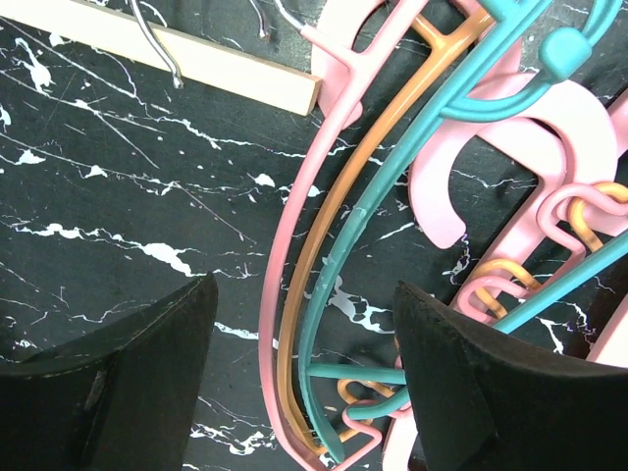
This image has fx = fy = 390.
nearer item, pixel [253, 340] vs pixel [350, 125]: Pixel [350, 125].
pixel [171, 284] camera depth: 0.209 m.
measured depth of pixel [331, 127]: 0.132 m.
